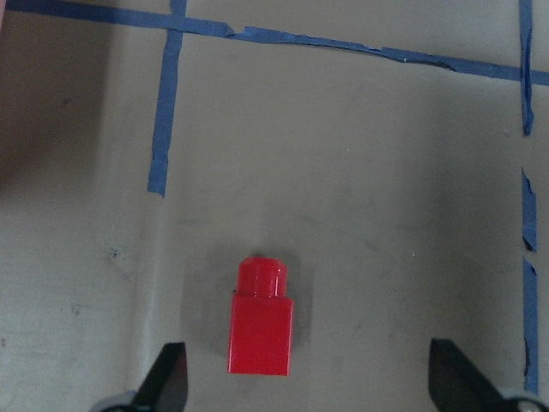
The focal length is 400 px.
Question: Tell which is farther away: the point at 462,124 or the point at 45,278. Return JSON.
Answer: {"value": "point at 462,124"}

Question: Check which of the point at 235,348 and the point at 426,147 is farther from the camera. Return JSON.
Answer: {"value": "point at 426,147"}

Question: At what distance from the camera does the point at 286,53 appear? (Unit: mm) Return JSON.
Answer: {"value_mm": 250}

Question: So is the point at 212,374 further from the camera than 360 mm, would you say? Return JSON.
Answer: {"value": false}

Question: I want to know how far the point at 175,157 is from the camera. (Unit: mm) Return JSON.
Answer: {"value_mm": 233}

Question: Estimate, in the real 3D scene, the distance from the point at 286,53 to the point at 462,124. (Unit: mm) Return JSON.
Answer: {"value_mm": 124}

